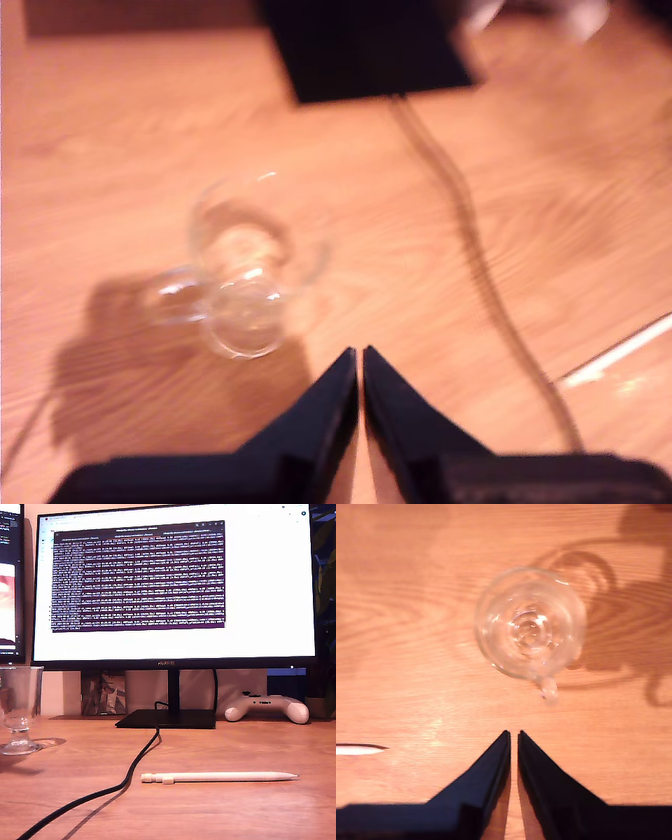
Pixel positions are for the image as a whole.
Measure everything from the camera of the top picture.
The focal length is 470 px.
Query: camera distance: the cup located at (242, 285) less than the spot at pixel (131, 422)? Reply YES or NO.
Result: NO
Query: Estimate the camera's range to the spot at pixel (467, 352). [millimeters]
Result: 329 millimeters
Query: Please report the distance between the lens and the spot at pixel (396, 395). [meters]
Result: 0.101 meters
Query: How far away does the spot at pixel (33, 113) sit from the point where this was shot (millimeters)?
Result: 329 millimeters
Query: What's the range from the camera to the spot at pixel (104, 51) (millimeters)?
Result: 366 millimeters
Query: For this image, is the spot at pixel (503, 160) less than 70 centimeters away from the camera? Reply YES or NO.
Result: YES
